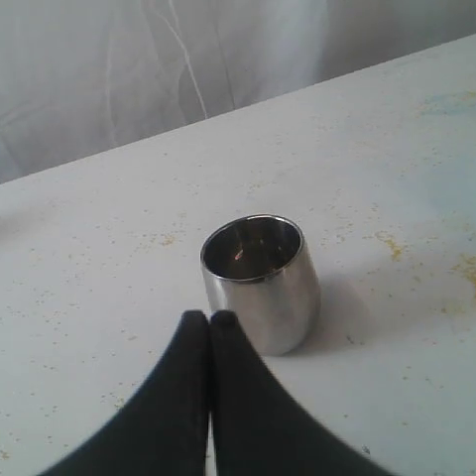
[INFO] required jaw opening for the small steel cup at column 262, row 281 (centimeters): 7.2
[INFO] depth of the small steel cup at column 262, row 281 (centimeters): 28.6
